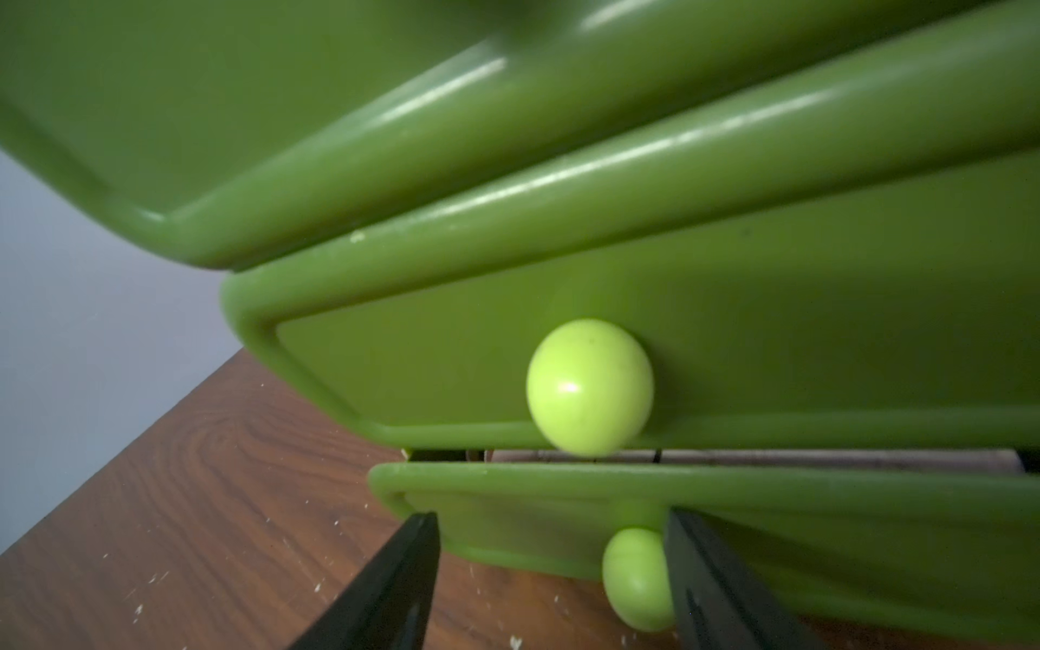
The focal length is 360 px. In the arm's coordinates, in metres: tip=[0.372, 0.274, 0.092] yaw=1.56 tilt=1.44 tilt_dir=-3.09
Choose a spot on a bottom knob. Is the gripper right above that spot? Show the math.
Bottom knob: pixel (636, 580)
Going straight down, the gripper lands at: (610, 630)
Offset right in the picture ~ 0.021 m
Offset up in the picture ~ -0.008 m (measured in the arm's xy plane; from this camera angle, the point appears above the landing spot)
Picture right, in the arm's axes = (cos(yaw), sin(yaw)) = (cos(1.56), sin(1.56)) = (0.011, 1.000)
Picture up, in the arm's axes = (-sin(yaw), cos(yaw)) = (-1.000, 0.011)
Move = offset right * picture right + offset up * picture up = 0.021 * (0.011, 1.000) + (-0.008) * (-1.000, 0.011) = (0.008, 0.021) m
New position = tip + move = (0.372, 0.274) + (0.008, 0.021) = (0.380, 0.295) m
Length of the move = sqrt(0.008**2 + 0.021**2) = 0.022 m
Lined up (within 0.02 m)? 0.022 >= 0.02, so no
